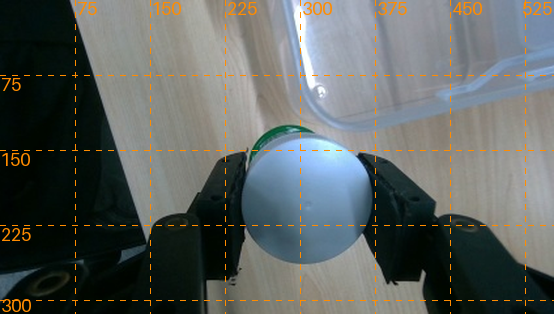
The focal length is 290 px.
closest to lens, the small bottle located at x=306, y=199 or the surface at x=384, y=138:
the small bottle located at x=306, y=199
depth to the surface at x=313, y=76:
10.1 in
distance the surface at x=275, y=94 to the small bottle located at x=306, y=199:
7.3 in
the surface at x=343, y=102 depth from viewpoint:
10.3 in
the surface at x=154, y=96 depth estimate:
9.8 in
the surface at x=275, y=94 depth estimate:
10.1 in
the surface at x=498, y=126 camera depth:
10.8 in
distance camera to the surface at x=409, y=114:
10.5 in
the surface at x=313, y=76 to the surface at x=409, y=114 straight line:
3.8 in
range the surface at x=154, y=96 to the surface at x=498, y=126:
12.8 in
